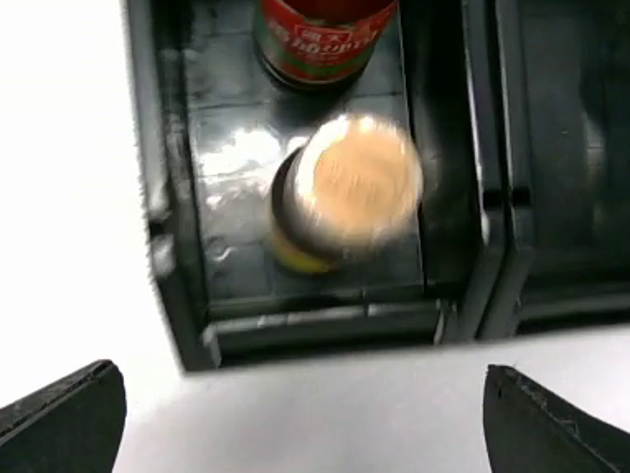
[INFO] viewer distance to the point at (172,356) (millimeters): 285
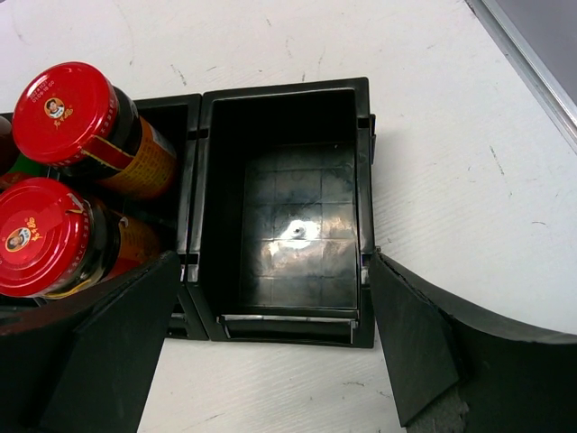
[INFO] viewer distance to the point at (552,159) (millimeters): 278
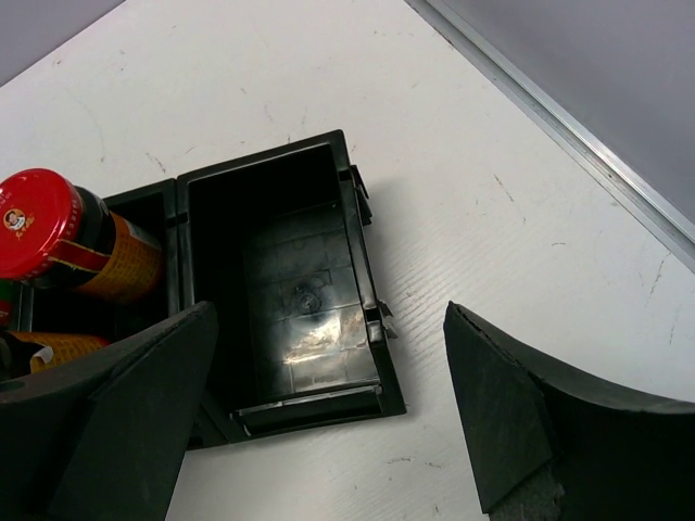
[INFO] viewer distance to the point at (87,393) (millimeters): 75
